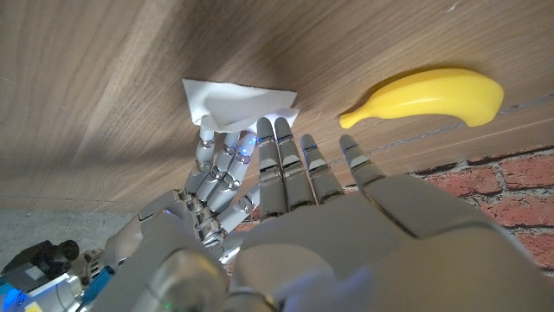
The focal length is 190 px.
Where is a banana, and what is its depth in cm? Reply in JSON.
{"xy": [429, 94], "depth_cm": 16.6}
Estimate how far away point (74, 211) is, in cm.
61.9
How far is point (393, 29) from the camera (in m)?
0.132
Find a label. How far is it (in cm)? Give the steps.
Location: (238, 102)
Opposite edges: (188, 104), (297, 114)
Span in pixels = √((297 − 188)² + (114 − 104)²) = 109 px
Real span ≈ 11.1 cm
Distance = focal length × real span / span in pixels = 190 × 11.1 / 109 = 19.3 cm
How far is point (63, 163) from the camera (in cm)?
28.7
